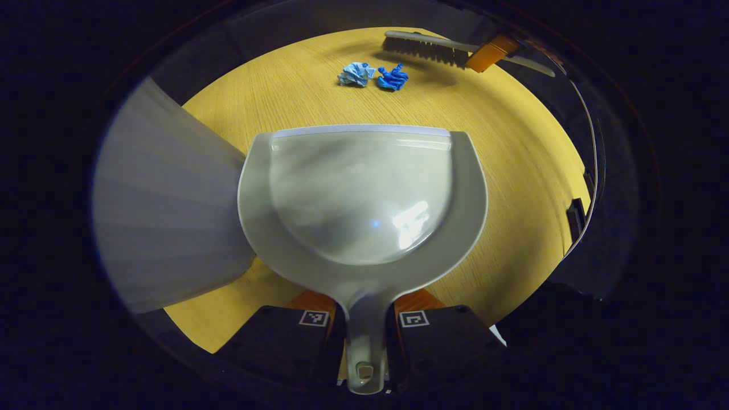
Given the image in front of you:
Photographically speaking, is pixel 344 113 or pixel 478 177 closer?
pixel 478 177

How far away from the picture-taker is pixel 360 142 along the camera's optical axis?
154 millimetres

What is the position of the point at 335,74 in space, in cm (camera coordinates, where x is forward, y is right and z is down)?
(20.2, -4.3, -22.9)

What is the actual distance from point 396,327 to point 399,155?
0.487 feet

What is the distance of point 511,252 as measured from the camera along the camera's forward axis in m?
0.187

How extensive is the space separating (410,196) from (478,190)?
2.44 inches

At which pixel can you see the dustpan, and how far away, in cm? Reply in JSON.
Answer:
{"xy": [363, 200], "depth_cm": 15.4}

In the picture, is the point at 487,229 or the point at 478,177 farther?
the point at 487,229

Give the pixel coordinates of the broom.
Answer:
[433, 49]

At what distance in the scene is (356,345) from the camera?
3.45 inches

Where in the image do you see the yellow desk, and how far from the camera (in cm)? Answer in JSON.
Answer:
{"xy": [512, 171], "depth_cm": 19.9}

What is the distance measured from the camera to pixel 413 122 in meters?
0.196

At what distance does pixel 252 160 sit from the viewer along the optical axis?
13.2 centimetres

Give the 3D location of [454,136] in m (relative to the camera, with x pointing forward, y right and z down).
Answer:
(0.153, 0.091, -0.082)

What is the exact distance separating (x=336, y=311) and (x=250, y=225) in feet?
0.312

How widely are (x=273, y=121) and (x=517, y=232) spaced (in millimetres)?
380

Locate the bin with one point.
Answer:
(164, 211)

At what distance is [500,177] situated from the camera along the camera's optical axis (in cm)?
19.7

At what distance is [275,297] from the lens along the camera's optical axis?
0.161 metres

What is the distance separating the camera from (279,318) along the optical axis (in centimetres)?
6.6

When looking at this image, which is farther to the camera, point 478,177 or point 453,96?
point 453,96
